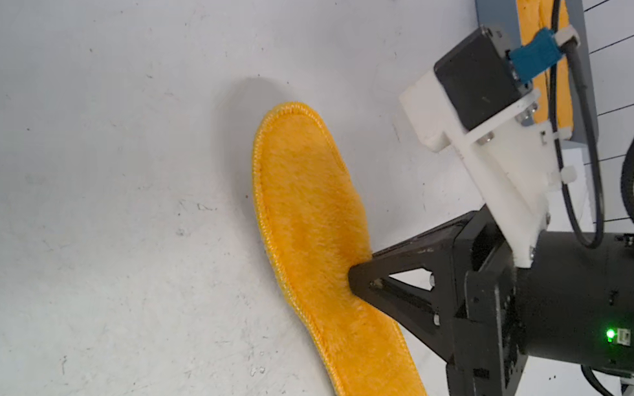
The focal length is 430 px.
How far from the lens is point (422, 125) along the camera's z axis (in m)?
0.18

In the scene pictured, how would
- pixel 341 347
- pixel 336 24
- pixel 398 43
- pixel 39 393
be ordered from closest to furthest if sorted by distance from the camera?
1. pixel 39 393
2. pixel 341 347
3. pixel 336 24
4. pixel 398 43

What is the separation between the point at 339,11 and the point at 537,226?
0.642 feet

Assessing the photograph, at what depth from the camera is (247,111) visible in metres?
0.25

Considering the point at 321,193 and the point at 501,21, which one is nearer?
the point at 321,193

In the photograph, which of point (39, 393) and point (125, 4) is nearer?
point (39, 393)

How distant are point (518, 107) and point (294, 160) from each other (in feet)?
0.40

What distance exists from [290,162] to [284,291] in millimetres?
68

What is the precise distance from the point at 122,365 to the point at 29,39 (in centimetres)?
13.0

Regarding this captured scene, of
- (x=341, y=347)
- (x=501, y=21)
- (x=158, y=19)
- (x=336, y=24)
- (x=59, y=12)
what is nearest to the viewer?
(x=59, y=12)

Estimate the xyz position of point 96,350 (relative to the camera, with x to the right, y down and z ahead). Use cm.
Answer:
(-9.2, 6.0, 17.9)

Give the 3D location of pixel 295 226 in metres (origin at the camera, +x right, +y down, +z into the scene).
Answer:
(-0.011, 0.016, 0.244)

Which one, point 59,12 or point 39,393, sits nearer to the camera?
point 39,393

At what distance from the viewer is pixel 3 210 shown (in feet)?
0.56

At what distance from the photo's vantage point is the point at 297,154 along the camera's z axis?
25.4 cm

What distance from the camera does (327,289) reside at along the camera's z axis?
9.85 inches

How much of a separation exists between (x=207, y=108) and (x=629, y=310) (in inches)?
8.33

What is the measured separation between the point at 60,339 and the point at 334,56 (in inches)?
8.72

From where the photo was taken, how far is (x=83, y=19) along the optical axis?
20.2 cm

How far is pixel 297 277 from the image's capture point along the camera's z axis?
239 millimetres

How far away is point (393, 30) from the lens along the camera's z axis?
0.35 metres

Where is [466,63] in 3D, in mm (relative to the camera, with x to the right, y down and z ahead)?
(57, -47, 171)

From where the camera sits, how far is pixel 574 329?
0.18m
